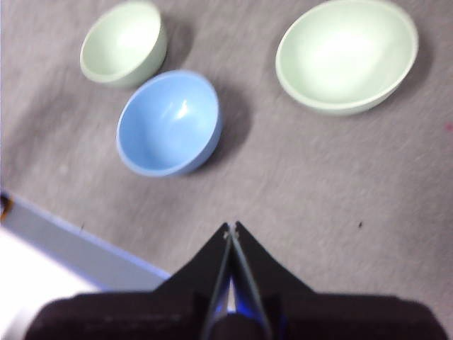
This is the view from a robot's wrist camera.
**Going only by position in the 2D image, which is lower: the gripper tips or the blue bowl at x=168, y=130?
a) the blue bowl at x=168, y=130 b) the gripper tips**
b

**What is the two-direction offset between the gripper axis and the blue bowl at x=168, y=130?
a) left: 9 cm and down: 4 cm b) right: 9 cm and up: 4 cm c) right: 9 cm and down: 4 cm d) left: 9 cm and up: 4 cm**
a

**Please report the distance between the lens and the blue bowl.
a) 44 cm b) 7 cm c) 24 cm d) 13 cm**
a

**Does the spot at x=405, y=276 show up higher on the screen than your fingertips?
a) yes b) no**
b

